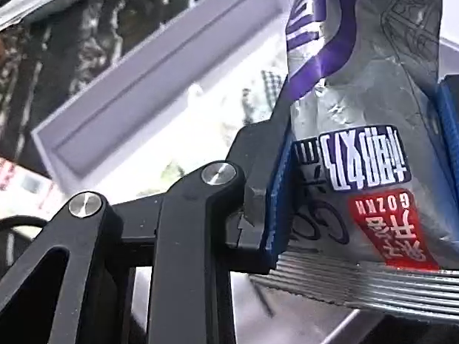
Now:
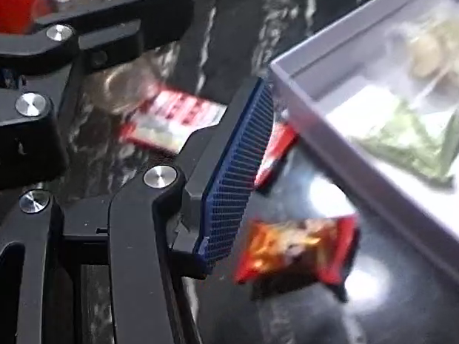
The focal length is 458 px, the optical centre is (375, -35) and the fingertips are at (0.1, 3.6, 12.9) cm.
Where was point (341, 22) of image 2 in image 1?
[100, 80]
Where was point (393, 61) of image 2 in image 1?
[172, 113]
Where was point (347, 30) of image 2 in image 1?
[114, 85]
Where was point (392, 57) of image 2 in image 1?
[172, 109]
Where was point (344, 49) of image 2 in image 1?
[115, 107]
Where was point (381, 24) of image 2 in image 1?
[155, 72]
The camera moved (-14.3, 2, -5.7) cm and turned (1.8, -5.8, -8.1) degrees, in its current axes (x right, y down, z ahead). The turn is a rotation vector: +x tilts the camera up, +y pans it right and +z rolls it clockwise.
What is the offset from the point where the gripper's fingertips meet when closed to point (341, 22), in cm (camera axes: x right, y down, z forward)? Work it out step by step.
Same point in image 1: (100, 80)
Lens distortion: too large to triangulate
Estimated depth ~ 33.1 cm
Right of the camera = (x - centre x) * depth / focal length = (341 - 375) * 33.1 / 458 = -2.5 cm
Down from the camera = (y - centre y) * depth / focal length = (22 - (-35)) * 33.1 / 458 = 4.1 cm
From the fingertips = (right, down, depth) - fingertips = (-2.5, 4.1, 33.1) - (0.1, 3.6, 12.9) = (-2.6, 0.5, 20.2) cm
Between the fingers? no
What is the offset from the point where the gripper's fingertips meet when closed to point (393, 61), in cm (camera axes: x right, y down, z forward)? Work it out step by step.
Same point in image 1: (172, 113)
Lens distortion: too large to triangulate
Estimated depth ~ 35.5 cm
Right of the camera = (x - centre x) * depth / focal length = (393 - 375) * 35.5 / 458 = 1.4 cm
Down from the camera = (y - centre y) * depth / focal length = (61 - (-35)) * 35.5 / 458 = 7.4 cm
From the fingertips = (right, down, depth) - fingertips = (1.4, 7.4, 35.5) - (0.1, 3.6, 12.9) = (1.3, 3.8, 22.6) cm
Between the fingers? no
